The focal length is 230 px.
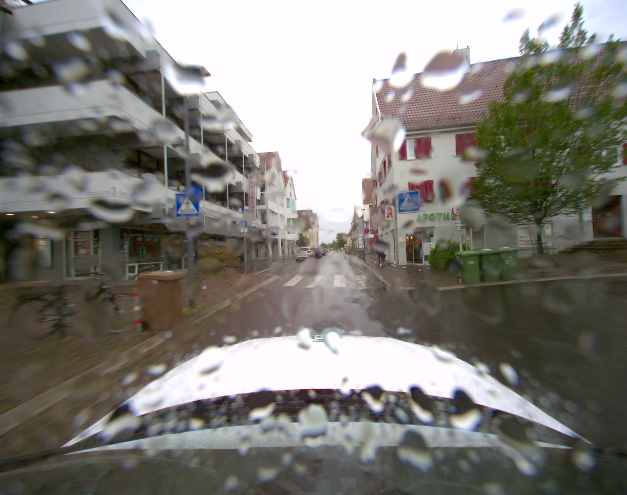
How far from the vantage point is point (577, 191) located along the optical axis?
33.7ft

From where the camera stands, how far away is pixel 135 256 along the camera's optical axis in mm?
13056

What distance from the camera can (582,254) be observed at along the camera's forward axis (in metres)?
11.4

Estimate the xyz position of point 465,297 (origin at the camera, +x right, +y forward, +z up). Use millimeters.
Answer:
(4889, 7753, -1672)

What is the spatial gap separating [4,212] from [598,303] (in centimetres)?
1925

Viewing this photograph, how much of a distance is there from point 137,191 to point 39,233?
18.9 ft

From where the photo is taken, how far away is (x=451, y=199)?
13730mm

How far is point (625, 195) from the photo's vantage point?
1246 cm

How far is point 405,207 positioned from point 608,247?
1022cm

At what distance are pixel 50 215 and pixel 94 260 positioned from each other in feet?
8.88

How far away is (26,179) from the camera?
36.9 feet

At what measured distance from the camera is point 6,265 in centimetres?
1194

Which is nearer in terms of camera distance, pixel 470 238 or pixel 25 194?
pixel 25 194

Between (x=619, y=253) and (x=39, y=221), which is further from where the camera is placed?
(x=39, y=221)

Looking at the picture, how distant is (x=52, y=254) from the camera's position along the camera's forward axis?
1113 centimetres

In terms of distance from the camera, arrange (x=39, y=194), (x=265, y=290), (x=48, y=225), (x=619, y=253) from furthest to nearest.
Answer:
1. (x=48, y=225)
2. (x=619, y=253)
3. (x=39, y=194)
4. (x=265, y=290)

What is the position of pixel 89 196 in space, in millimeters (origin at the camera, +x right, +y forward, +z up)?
(-9014, 9262, 1926)

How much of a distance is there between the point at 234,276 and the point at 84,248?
22.5ft

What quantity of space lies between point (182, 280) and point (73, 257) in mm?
10727

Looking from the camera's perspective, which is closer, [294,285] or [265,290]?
[265,290]

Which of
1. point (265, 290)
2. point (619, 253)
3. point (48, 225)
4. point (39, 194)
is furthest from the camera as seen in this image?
point (48, 225)

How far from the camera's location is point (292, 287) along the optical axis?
29.3 ft

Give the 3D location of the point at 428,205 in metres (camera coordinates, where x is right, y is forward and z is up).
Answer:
(6.57, 13.91, 2.36)
